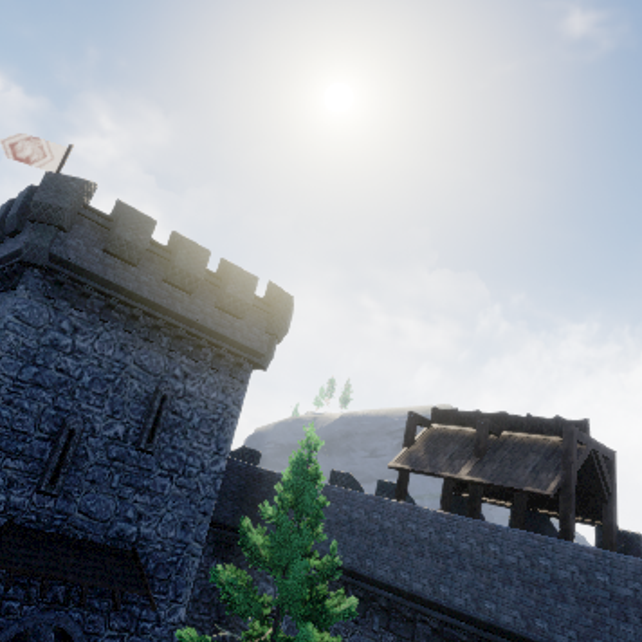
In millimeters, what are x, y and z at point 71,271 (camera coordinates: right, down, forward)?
(-8509, -1635, 18760)

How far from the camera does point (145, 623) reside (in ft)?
68.3

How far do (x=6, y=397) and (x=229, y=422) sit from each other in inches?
340

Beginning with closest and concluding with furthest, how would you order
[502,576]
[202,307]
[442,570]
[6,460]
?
[6,460] → [502,576] → [442,570] → [202,307]

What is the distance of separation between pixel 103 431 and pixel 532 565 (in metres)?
13.6

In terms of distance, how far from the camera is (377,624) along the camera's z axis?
2172 cm

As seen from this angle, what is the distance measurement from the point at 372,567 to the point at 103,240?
14651 mm

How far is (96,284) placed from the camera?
19356 mm

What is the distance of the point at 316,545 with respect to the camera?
945 inches

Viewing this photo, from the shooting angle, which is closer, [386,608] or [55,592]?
[55,592]

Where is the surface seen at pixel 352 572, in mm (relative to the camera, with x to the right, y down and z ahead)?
(917, 8664, 22470)

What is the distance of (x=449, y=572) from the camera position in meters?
20.1

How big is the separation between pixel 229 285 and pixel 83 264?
580 cm

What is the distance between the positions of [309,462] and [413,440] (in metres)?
9.19

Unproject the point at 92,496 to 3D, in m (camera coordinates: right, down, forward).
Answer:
(-7.62, 5.73, 19.59)

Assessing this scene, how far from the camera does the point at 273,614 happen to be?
1481cm

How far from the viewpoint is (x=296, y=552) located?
1416 cm

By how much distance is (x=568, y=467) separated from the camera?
19515mm

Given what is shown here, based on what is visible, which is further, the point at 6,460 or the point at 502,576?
the point at 502,576

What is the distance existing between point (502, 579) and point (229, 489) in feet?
38.6

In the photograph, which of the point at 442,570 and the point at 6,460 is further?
the point at 442,570

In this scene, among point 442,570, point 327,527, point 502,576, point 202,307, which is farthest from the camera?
point 327,527

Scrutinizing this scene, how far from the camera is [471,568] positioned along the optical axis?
19622 millimetres
